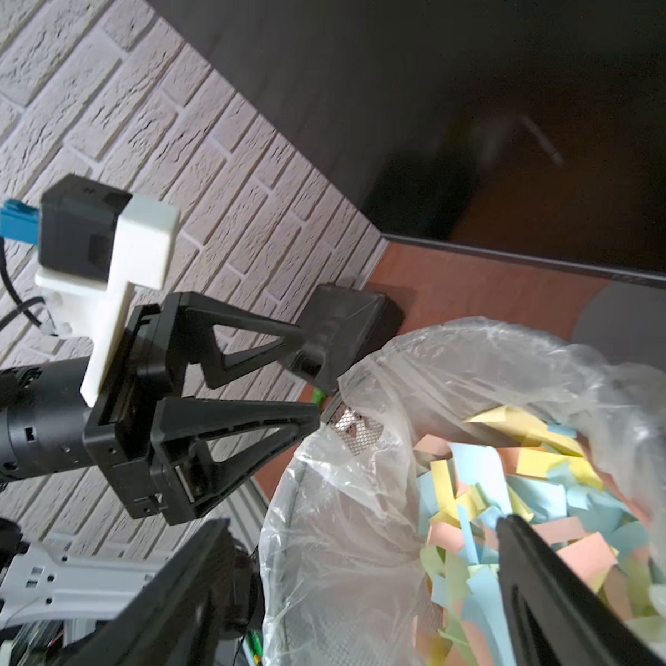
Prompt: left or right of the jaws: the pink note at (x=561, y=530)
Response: right

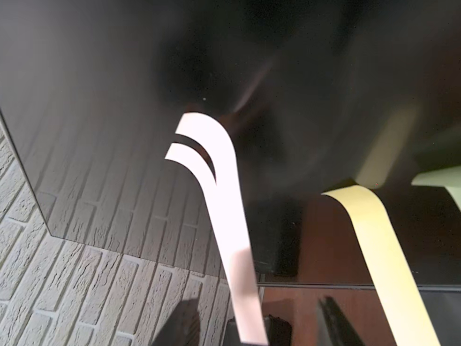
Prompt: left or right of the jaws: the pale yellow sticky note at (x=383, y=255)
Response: right

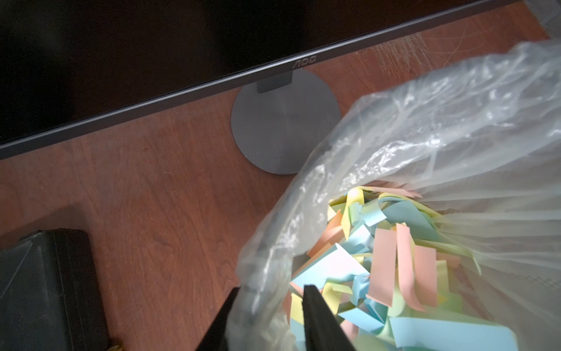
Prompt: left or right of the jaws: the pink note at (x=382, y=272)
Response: right

